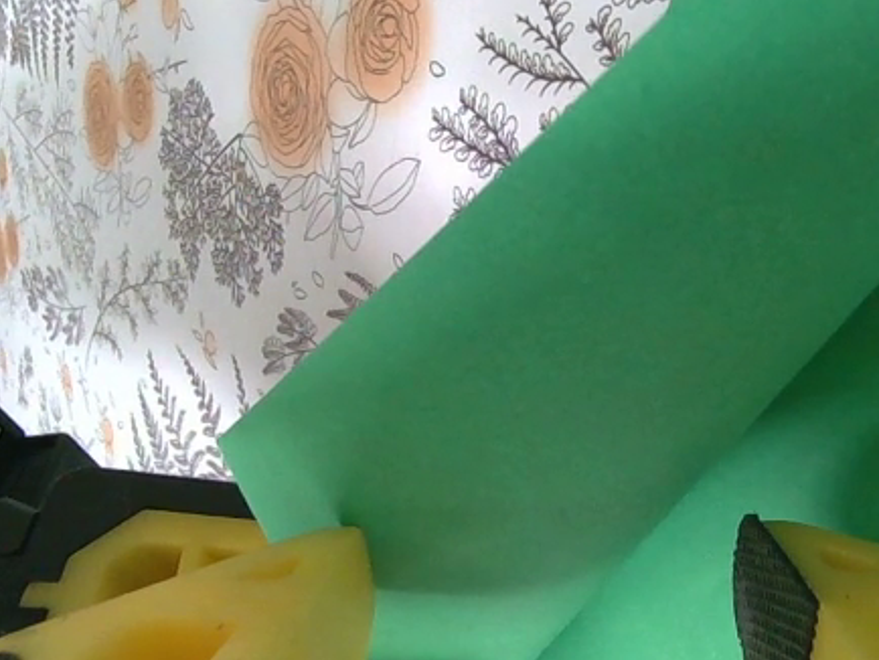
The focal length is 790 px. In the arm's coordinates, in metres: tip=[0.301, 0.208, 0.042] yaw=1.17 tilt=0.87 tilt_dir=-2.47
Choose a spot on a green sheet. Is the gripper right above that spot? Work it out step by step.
Green sheet: pixel (667, 258)
Spot straight below the gripper: (604, 539)
Gap right in the picture: about 0.014 m
Gap up in the picture: about 0.036 m
Picture right, in the arm's axes = (cos(yaw), sin(yaw)) = (cos(1.17), sin(1.17)) = (0.390, 0.921)
Picture up, in the arm's axes = (-sin(yaw), cos(yaw)) = (-0.921, 0.390)
Move = gap right * picture right + gap up * picture up = 0.014 * (0.390, 0.921) + 0.036 * (-0.921, 0.390) = (-0.028, 0.027) m
Target = tip + move = (0.301, 0.208) + (-0.028, 0.027) = (0.273, 0.235) m
Distance to move = sqrt((-0.028)^2 + 0.027^2) = 0.039 m
Lined up (within 0.02 m)? 0.039 >= 0.02, so no
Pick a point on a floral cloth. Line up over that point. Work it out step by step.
Floral cloth: pixel (256, 17)
Spot straight below the gripper: (604, 539)
Gap right in the picture: about -0.131 m
Gap up in the picture: about 0.092 m
Picture right, in the arm's axes = (cos(yaw), sin(yaw)) = (cos(1.17), sin(1.17)) = (0.390, 0.921)
Picture up, in the arm's axes = (-sin(yaw), cos(yaw)) = (-0.921, 0.390)
Move = gap right * picture right + gap up * picture up = -0.131 * (0.390, 0.921) + 0.092 * (-0.921, 0.390) = (-0.136, -0.085) m
Target = tip + move = (0.301, 0.208) + (-0.136, -0.085) = (0.165, 0.123) m
Distance to move = sqrt((-0.136)^2 + (-0.085)^2) = 0.160 m
Lined up before moving (within 0.02 m)? 0.160 >= 0.02, so no
